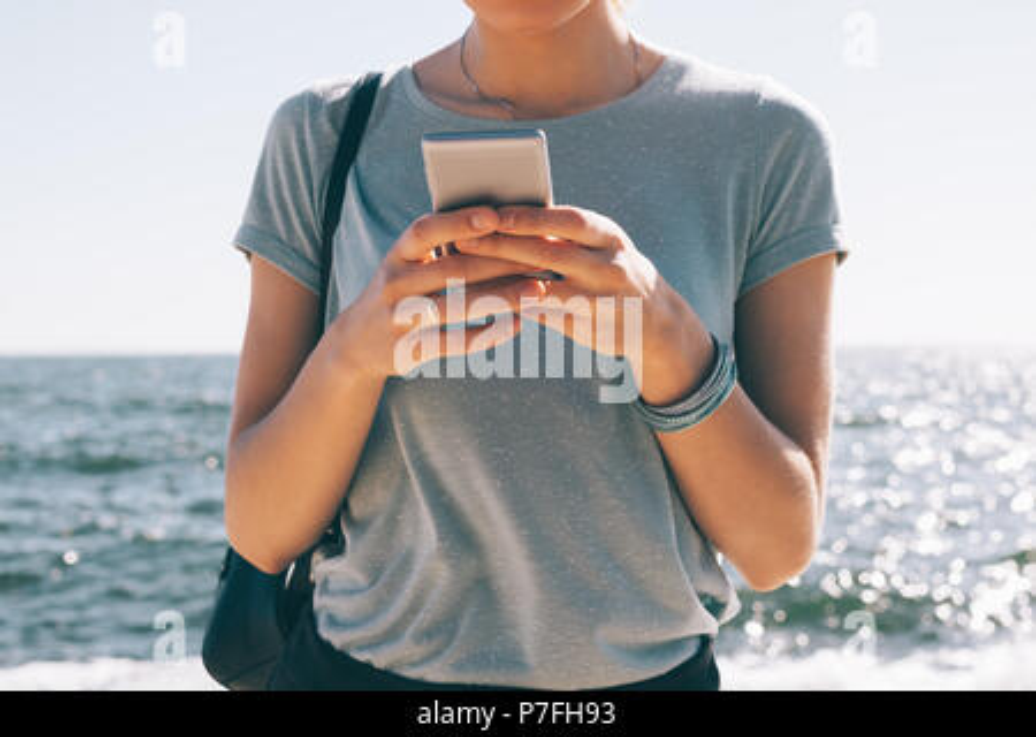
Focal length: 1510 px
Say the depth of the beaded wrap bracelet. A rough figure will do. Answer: 101 cm
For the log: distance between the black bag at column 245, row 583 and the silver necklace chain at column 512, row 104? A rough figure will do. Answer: 42 cm
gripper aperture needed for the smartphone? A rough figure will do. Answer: 8 cm
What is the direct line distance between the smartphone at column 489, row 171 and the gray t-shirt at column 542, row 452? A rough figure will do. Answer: 21 cm
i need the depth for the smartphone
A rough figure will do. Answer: 95 cm
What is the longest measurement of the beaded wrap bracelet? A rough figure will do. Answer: 7 cm
